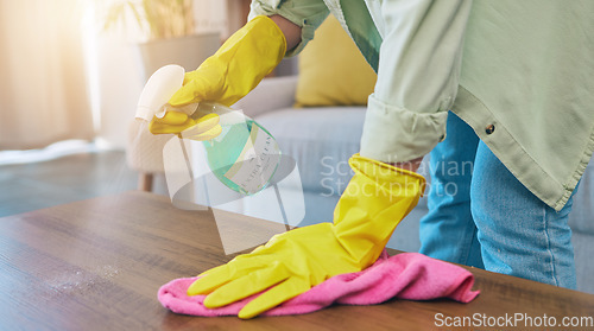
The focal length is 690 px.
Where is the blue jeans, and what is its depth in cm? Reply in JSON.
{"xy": [492, 215], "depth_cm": 92.0}
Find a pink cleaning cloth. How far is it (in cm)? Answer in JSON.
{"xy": [348, 288], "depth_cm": 77.0}
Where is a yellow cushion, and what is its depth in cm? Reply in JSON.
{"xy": [333, 70], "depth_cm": 192.2}
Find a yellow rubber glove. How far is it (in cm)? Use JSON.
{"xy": [318, 242], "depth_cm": 82.6}
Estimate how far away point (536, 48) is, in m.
0.837
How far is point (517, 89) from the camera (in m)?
0.837
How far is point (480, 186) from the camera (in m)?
0.924
